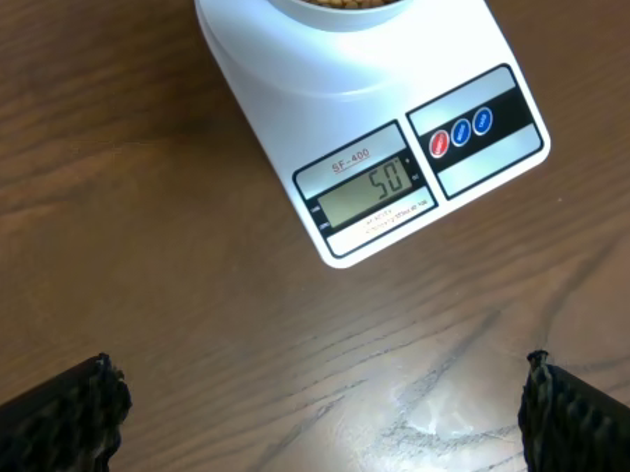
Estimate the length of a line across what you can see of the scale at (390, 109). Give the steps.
Real size: about 15.1 cm
Opposite edges: (254, 132), (487, 8)
Apparent size = sqrt((487 - 254)^2 + (132 - 8)^2) = 264 px
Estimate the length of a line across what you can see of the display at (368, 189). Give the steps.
Real size: about 5.2 cm
Opposite edges: (324, 213), (404, 171)
Apparent size = sqrt((404 - 324)^2 + (213 - 171)^2) = 90 px
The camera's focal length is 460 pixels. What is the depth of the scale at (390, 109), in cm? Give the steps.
Distance = focal length * real size / apparent size = 460 * 15.1 / 264 = 26.3 cm
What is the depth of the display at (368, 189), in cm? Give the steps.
Distance = focal length * real size / apparent size = 460 * 5.2 / 90 = 26.6 cm
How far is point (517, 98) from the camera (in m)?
0.261
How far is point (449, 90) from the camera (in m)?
0.257
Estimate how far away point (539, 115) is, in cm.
26.3
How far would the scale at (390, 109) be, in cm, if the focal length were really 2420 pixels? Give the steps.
Distance = focal length * real size / apparent size = 2420 * 15.1 / 264 = 138.4 cm
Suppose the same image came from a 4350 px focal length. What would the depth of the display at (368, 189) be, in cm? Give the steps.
Distance = focal length * real size / apparent size = 4350 * 5.2 / 90 = 251.3 cm
